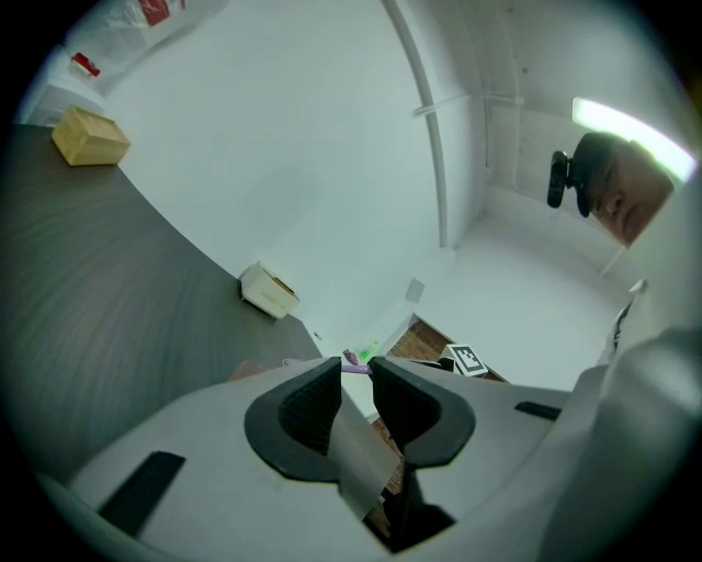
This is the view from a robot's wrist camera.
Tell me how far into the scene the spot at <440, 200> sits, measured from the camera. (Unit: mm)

Estimated at 1075 millimeters.

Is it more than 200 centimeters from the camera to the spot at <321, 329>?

nope

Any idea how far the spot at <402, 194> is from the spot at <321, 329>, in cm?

They're about 93.6 centimeters apart.

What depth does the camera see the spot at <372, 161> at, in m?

I'd estimate 0.662 meters.

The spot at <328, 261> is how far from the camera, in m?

Approximately 0.797 meters.

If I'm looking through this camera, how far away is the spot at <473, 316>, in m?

I'd estimate 1.161 meters.

